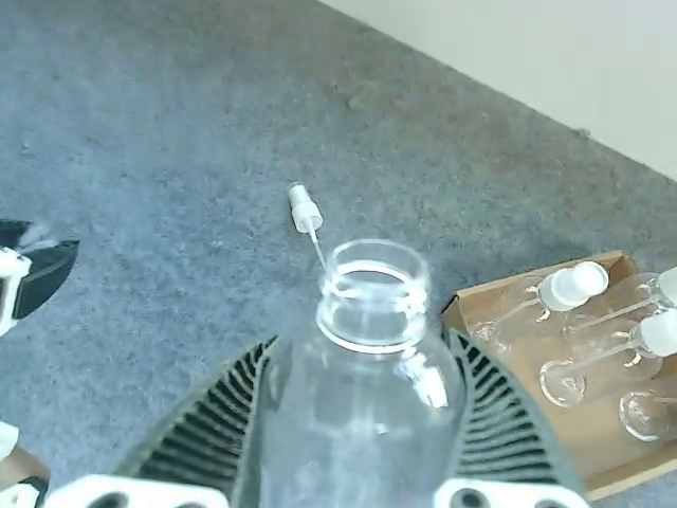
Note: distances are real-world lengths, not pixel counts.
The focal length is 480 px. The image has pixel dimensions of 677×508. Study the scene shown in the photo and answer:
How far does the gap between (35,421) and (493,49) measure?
0.506 metres

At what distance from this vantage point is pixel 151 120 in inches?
17.77

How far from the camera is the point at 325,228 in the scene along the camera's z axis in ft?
1.360

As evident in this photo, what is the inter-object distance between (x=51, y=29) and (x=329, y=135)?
0.316 meters

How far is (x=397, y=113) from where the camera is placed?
487 millimetres

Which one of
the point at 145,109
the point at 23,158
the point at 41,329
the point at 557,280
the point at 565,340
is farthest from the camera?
the point at 145,109

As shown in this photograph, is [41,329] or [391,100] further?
[391,100]

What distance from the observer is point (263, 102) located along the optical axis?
0.476 meters

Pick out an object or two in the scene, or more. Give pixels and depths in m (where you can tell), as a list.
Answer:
- box (592, 466): 0.338 m
- clear bottle (370, 319)

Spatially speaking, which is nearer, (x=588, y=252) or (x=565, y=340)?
(x=565, y=340)

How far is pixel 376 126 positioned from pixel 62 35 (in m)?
0.337

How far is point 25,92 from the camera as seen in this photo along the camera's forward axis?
0.451m

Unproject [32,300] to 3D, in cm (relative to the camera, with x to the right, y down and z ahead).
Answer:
(-16.5, 2.3, 24.8)

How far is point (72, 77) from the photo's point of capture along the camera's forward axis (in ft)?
1.529

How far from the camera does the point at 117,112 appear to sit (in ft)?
1.481

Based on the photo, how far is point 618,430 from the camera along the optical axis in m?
0.351

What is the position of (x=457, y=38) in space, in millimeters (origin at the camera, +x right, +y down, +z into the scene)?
(111, -225, 499)

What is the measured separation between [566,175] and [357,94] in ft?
0.734
